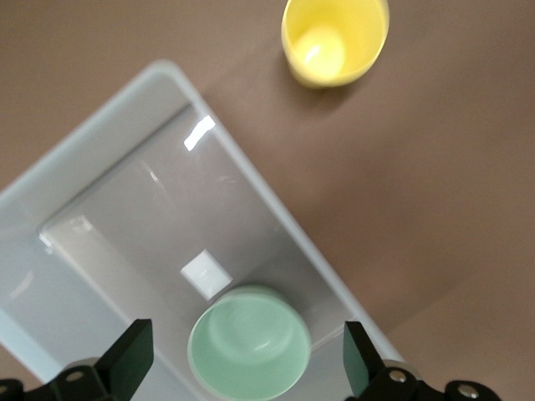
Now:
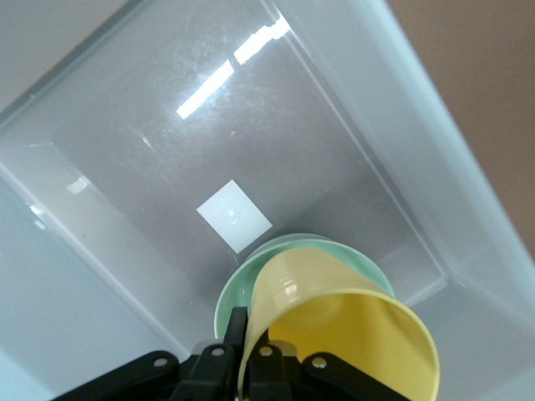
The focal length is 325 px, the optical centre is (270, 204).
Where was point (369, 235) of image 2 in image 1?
[300, 287]
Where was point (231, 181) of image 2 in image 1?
[205, 250]
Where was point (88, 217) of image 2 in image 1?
[108, 274]
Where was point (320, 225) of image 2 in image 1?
[266, 280]
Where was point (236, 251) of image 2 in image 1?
[208, 298]
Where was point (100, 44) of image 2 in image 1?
[121, 166]
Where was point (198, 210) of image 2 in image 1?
[183, 269]
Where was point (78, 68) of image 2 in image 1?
[106, 180]
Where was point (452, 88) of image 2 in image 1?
[351, 190]
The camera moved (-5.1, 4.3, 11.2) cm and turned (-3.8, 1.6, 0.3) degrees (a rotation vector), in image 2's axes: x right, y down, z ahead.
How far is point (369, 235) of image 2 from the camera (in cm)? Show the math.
Match in image 1: (300, 287)
Lens distortion: small
With the camera's turn undone = (300, 287) rotated by (3.8, -1.6, -0.3) degrees = (291, 264)
Shift in x = 291 - 369 = -78 px
Pixels from centre = 291 - 270 = 21 px
Depth = (focal length · move right - pixels from centre · move ahead) / shift = (325 · (-5.1) - 21 · 11.2) / (-78) = (-1657.5 - 235.2) / (-78) = -1892.7 / (-78) = 24.3 cm
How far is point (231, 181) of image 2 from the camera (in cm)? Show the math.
Match in image 1: (205, 250)
Lens distortion: small
With the camera's turn undone = (205, 250) rotated by (3.8, -1.6, -0.3) degrees = (196, 229)
Shift in y = 229 - 181 = 48 px
Pixels from centre = 229 - 204 = 25 px
Depth = (focal length · move down - pixels from centre · move ahead) / shift = (325 · 4.3 - 25 · 11.2) / 48 = (1397.5 - 280) / 48 = 1117.5 / 48 = 23.3 cm
